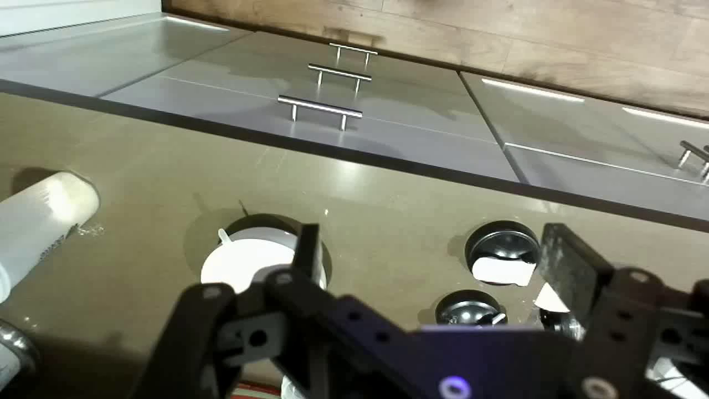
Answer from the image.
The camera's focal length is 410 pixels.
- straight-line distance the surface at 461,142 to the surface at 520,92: 609 mm
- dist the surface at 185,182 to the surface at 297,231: 163 mm
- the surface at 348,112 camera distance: 600 mm
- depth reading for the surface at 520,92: 1147 mm
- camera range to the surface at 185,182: 545 mm
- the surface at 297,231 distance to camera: 560 mm
